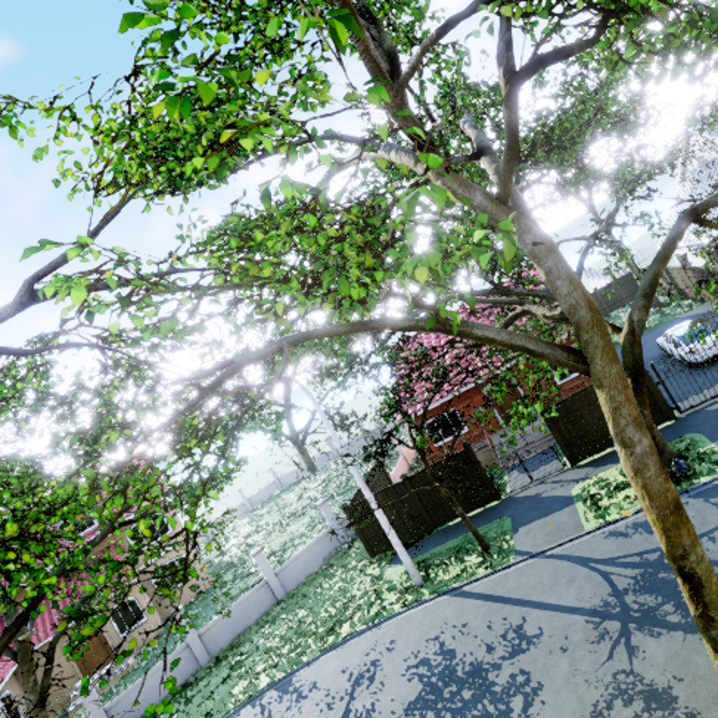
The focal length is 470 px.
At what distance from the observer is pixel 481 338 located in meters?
6.52

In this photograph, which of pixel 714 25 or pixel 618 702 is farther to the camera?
pixel 618 702

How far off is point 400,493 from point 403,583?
3.44m

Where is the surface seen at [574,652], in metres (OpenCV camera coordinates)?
(4.71, 6.31, 10.43)

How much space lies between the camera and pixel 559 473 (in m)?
17.9

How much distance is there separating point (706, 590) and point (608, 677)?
5.32m

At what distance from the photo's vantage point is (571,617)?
1137 cm

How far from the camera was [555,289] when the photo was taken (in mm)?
5854

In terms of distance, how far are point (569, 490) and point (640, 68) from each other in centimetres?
1473

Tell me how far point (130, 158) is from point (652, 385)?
17.1 meters

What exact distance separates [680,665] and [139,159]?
40.2 feet

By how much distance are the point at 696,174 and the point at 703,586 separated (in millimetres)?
32834

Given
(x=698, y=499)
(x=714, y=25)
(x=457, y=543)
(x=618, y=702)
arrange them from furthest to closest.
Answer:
(x=457, y=543) > (x=698, y=499) > (x=618, y=702) > (x=714, y=25)

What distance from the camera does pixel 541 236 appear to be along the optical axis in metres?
5.84

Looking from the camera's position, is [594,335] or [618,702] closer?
[594,335]

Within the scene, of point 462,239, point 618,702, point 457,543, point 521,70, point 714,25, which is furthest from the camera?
point 457,543

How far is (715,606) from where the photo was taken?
18.0ft

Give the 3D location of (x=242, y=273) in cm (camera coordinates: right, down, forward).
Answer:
(-107, -82, 447)

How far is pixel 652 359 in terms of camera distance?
22652 mm

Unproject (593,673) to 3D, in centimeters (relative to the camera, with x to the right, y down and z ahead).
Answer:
(477, 630, 972)

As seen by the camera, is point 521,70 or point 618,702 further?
point 618,702

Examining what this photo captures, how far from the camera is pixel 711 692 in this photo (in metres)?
8.01

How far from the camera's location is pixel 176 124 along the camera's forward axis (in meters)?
6.50
